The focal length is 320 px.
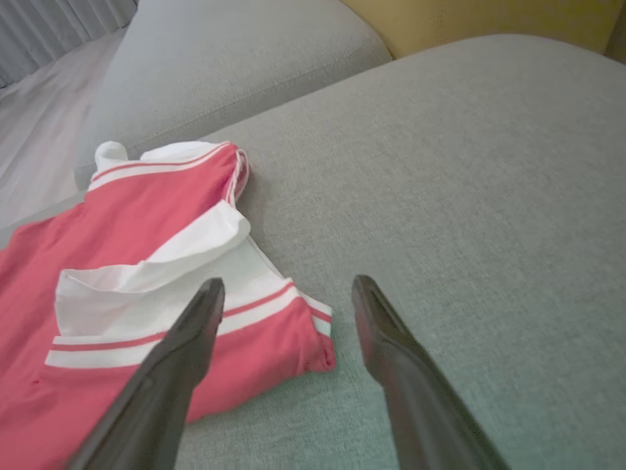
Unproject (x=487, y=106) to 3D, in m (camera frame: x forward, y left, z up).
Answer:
(0.263, -0.132, 0.097)

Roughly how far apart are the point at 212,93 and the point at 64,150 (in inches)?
54.54

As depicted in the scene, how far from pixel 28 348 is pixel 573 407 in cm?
30.9

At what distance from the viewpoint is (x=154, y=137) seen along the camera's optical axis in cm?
47.8

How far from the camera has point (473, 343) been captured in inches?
5.99

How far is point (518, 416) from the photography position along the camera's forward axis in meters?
0.13

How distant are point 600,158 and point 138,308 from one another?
29.2 cm

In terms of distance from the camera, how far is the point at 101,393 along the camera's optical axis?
158 millimetres

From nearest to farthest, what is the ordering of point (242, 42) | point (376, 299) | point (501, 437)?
point (376, 299)
point (501, 437)
point (242, 42)

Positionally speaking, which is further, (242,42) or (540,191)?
(242,42)

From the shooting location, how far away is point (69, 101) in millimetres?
1872

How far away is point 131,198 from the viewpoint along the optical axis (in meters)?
0.26

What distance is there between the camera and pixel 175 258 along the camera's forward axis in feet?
0.59

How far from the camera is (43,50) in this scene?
2794 mm

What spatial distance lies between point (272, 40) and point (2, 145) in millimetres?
2172

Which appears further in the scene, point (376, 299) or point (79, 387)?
point (79, 387)

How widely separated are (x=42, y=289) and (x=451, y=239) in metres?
0.29

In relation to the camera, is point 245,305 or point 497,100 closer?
point 245,305

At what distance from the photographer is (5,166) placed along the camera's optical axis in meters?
1.51

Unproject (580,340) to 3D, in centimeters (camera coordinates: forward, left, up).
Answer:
(14.5, -11.8, -4.7)

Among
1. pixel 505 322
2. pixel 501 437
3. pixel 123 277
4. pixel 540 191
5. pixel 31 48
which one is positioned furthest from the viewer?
pixel 31 48

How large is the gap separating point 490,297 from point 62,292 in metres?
0.23

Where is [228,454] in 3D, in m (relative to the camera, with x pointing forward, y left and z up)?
(0.139, 0.039, -0.103)
